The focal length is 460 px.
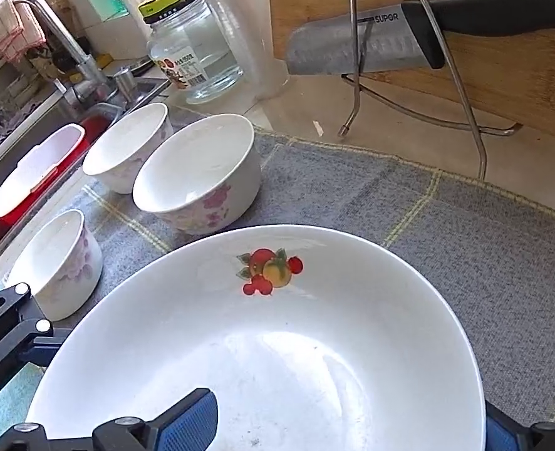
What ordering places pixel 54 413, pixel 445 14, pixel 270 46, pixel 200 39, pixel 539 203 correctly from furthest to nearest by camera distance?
pixel 200 39, pixel 270 46, pixel 539 203, pixel 445 14, pixel 54 413

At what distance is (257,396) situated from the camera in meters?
0.167

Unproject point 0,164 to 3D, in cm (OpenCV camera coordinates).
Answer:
(-72.0, -18.0, 105.2)

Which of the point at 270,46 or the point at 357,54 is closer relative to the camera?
the point at 357,54

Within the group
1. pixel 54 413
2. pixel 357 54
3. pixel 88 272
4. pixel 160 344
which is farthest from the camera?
pixel 88 272

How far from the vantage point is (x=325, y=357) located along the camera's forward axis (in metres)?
0.167

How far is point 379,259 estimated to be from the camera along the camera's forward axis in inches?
6.24

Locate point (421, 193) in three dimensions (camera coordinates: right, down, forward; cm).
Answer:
(9.9, -2.3, 31.2)

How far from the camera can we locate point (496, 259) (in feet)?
0.826

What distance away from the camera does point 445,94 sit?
28.9 centimetres

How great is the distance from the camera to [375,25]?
30.5 centimetres

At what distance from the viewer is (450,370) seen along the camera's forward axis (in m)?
0.122

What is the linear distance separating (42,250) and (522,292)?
42.3cm

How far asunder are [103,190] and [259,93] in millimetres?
215

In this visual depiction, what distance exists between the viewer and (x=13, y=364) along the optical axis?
19.1 cm

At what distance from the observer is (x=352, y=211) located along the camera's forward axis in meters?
0.327

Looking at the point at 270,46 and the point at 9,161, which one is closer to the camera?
the point at 270,46

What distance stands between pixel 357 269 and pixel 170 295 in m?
0.081

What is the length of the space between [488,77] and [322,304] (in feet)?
0.595

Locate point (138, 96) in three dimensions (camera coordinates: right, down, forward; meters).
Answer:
(-0.228, -0.213, 0.720)

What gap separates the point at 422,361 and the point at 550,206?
0.186 meters

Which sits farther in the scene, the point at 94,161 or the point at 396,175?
the point at 94,161

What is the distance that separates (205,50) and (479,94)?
367 millimetres
